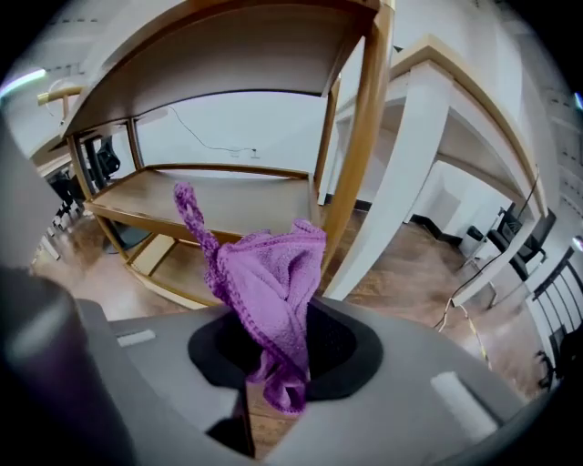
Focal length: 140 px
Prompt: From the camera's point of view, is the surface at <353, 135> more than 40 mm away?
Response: Yes

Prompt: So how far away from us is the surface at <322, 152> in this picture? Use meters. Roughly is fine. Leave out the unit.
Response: 0.28

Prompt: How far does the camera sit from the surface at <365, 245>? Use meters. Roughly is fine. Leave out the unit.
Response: 0.24

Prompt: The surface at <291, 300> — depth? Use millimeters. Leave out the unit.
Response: 81

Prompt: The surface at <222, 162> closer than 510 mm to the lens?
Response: No

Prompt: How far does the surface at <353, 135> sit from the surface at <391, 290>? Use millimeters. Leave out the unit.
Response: 769

